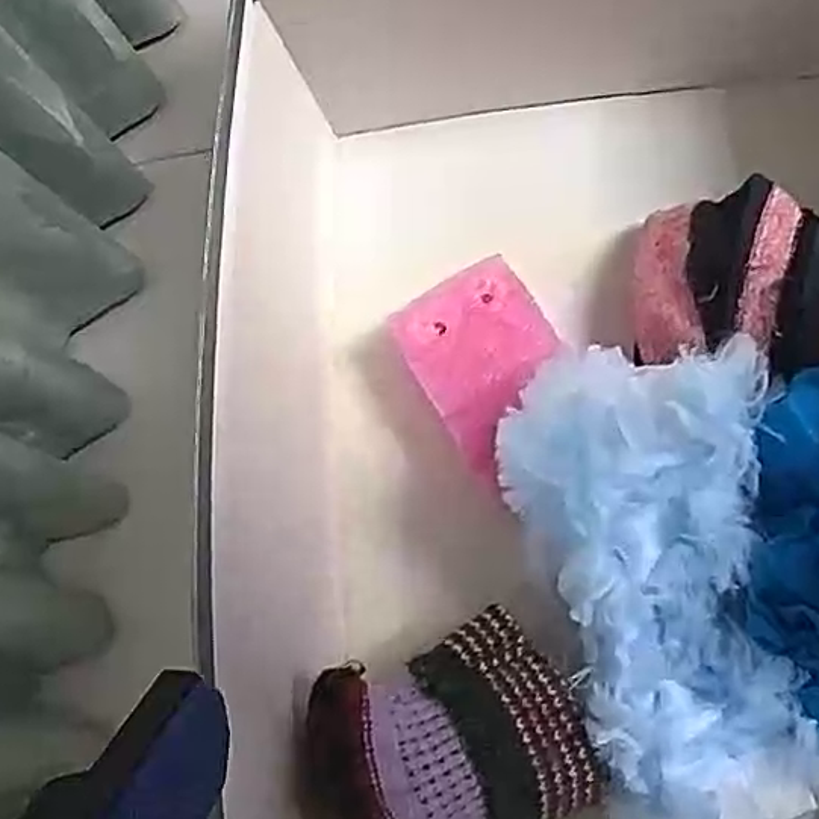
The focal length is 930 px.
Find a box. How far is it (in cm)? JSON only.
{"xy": [438, 97], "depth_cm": 30.6}
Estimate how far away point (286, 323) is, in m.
0.260
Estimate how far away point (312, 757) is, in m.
0.225
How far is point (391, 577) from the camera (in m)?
0.279
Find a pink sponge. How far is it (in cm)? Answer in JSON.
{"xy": [473, 342], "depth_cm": 27.8}
